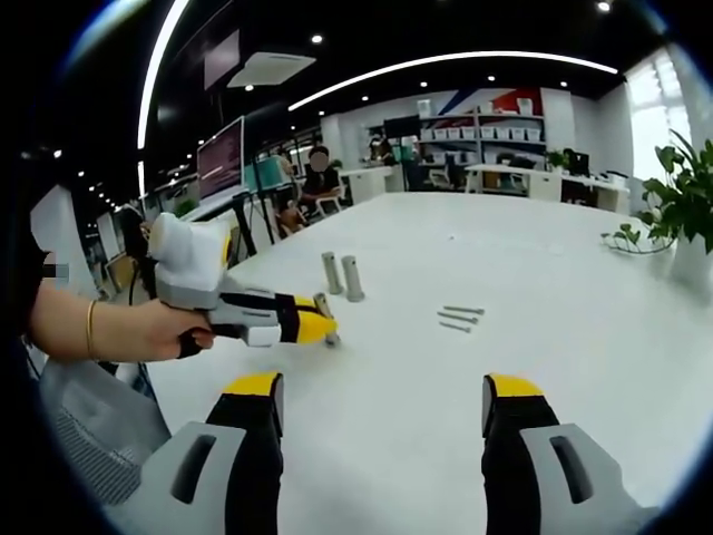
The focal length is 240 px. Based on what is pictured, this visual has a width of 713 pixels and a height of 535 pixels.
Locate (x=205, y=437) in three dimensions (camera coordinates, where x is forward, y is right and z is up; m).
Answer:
(0.064, -0.073, -0.073)

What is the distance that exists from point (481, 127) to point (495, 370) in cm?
549.8

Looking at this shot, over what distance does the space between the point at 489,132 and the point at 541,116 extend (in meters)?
1.352

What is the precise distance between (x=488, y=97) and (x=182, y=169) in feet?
23.163

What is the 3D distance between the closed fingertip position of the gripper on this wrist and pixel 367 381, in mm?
95

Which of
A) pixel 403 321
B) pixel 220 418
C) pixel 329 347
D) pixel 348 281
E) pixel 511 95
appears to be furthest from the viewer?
pixel 511 95

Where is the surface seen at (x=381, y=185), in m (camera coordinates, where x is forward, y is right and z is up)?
(3.656, 0.157, 1.404)

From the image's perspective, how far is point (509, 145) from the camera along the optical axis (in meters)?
3.841

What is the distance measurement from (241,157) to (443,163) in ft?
16.908

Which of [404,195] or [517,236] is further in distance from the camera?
[404,195]

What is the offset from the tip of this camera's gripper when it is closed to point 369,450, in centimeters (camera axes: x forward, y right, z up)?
(1.9, -0.6, -7.7)

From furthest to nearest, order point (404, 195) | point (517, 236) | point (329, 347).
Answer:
point (404, 195) > point (517, 236) > point (329, 347)

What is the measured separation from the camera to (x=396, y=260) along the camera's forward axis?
44.1cm

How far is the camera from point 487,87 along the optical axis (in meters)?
3.595

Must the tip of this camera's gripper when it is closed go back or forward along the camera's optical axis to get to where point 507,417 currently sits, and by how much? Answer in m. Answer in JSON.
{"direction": "back", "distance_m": 0.034}

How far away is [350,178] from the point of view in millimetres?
3557

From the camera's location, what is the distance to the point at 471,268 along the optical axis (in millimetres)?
376

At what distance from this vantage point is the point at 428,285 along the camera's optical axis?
34.6 centimetres

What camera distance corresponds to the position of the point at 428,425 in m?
0.158

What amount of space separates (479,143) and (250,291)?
17.914ft

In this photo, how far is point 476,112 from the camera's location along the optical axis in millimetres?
3944

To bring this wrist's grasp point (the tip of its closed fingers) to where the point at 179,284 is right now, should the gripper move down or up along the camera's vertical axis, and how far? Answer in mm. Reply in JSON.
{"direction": "up", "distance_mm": 52}

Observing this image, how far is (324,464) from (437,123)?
19.268 ft

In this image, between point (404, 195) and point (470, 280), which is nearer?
point (470, 280)

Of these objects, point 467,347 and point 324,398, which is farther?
point 467,347

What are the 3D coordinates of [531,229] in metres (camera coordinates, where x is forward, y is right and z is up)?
(0.508, 0.419, 0.113)

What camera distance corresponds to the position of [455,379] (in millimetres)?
194
